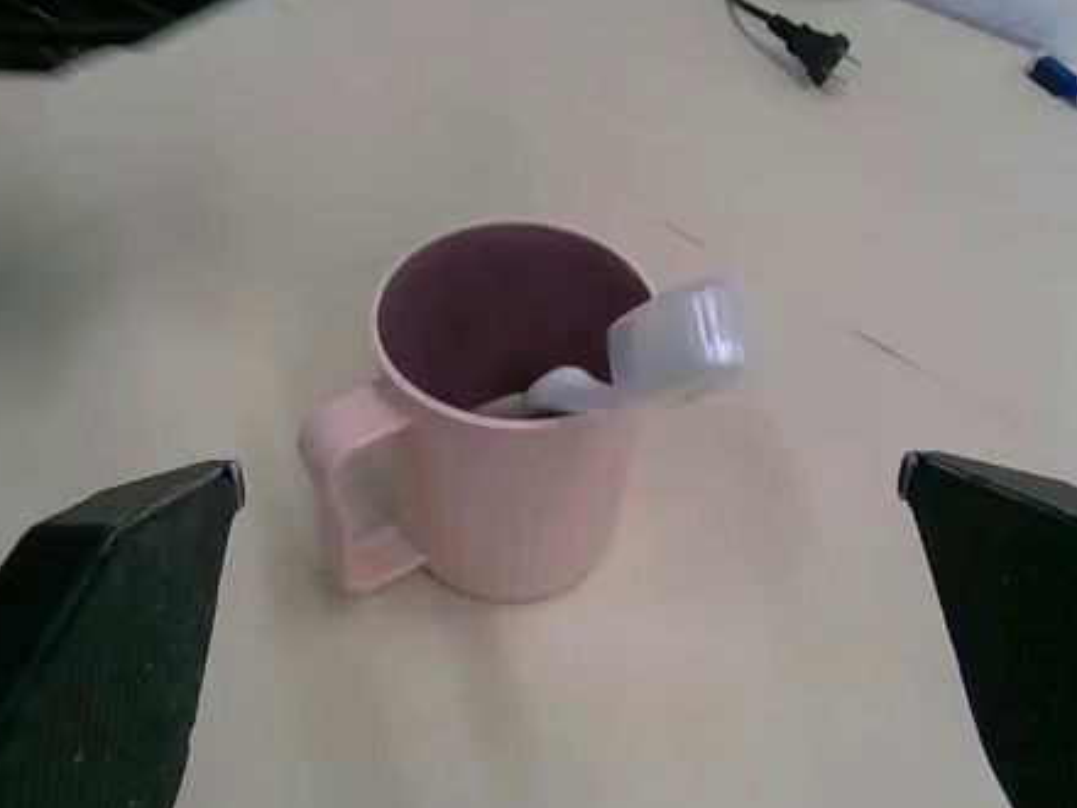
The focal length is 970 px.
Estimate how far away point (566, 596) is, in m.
0.313
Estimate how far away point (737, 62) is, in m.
0.536
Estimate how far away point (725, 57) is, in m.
0.539
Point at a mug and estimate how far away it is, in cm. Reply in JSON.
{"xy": [507, 505], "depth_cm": 27.5}
